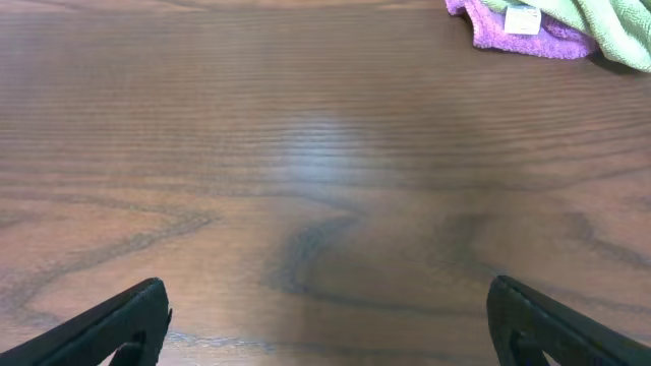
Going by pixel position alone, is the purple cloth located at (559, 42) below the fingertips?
No.
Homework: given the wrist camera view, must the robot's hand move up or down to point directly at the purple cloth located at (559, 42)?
It has to go up to point at the purple cloth located at (559, 42).
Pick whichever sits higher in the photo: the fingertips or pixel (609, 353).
The fingertips are higher in the photo.
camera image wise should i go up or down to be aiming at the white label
Looks like up.
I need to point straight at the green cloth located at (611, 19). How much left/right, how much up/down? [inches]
Approximately 7.3 in to the right and 3.1 in up.
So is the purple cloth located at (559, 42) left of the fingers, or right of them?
From what I can see, right.
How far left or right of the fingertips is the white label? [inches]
5.4 in to the right, more or less.
